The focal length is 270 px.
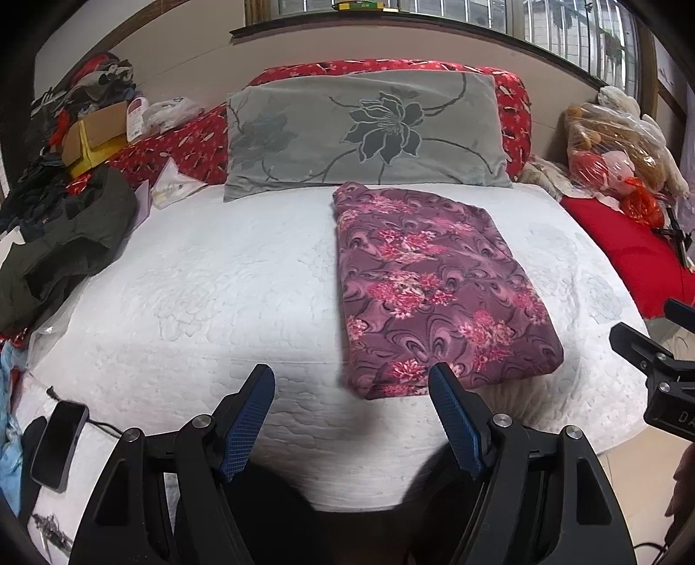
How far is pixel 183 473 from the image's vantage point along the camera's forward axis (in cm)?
4.8

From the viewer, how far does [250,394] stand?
8.9 cm

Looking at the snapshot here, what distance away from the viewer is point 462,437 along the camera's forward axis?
0.072 metres

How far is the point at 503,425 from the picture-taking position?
0.217 feet

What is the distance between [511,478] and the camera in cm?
4.5

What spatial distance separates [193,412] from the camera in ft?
0.652

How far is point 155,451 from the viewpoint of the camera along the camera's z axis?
0.055 metres

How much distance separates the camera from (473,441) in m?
0.065
